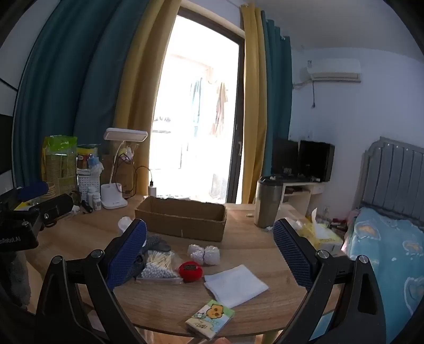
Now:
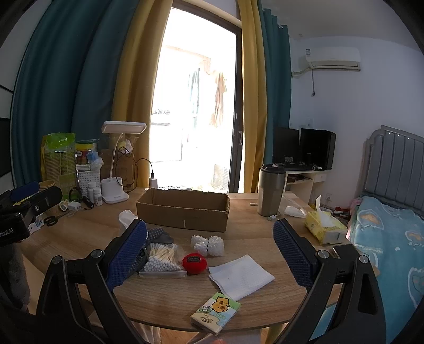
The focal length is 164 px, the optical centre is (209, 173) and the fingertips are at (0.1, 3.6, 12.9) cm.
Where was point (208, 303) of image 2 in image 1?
[202, 310]
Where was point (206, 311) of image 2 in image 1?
[200, 317]
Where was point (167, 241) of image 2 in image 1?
[164, 249]
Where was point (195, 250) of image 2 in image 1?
[191, 258]
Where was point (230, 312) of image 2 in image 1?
[224, 319]
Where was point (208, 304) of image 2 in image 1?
[202, 310]
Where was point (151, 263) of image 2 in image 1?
[148, 270]
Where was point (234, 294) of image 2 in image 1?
[228, 302]
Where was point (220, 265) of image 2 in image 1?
[216, 274]
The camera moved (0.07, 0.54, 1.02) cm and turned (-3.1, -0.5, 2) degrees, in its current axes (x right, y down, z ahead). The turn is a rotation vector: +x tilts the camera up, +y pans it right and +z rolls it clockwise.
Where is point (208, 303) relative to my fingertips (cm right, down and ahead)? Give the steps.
In image 1: (202, 310)
Lens distortion: too large to triangulate
Depth by eye ≈ 18.3 cm
Right of the camera ≈ -0.2 cm
Down from the camera ≈ 19.1 cm
From the fingertips = (right, down, depth) - fingertips = (-0.2, 19.1, 18.3) - (0.1, 3.6, 12.9) = (-0.3, 15.5, 5.4) cm
Between the fingers? no
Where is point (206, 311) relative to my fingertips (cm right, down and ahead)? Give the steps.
In image 1: (200, 317)
Lens distortion: too large to triangulate
Depth by eye ≈ 16.7 cm
Right of the camera ≈ -0.5 cm
Down from the camera ≈ 19.4 cm
From the fingertips = (right, down, depth) - fingertips = (-0.5, 19.4, 16.7) - (0.1, 3.6, 12.9) = (-0.6, 15.8, 3.8) cm
Between the fingers? no
